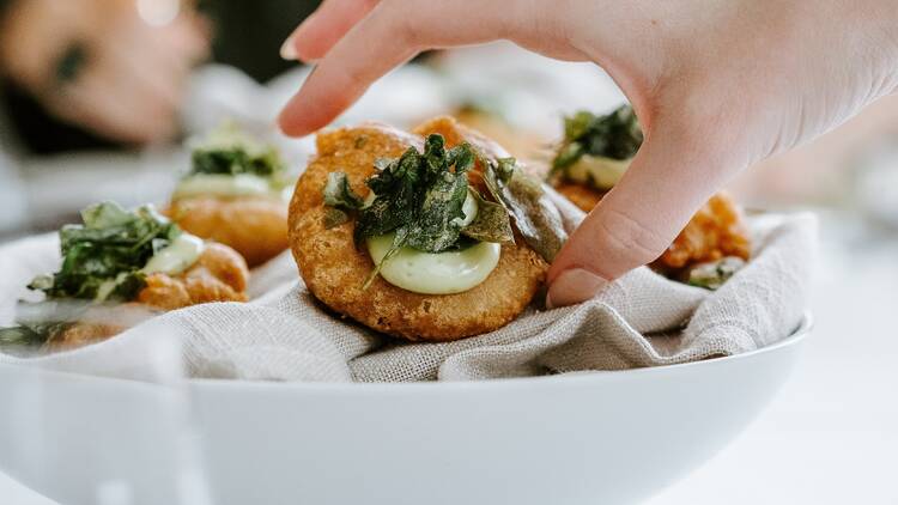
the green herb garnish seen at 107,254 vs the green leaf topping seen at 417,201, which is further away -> The green herb garnish.
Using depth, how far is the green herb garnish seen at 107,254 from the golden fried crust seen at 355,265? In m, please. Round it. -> Roughly 0.09 meters.
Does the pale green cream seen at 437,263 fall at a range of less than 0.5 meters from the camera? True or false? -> True.
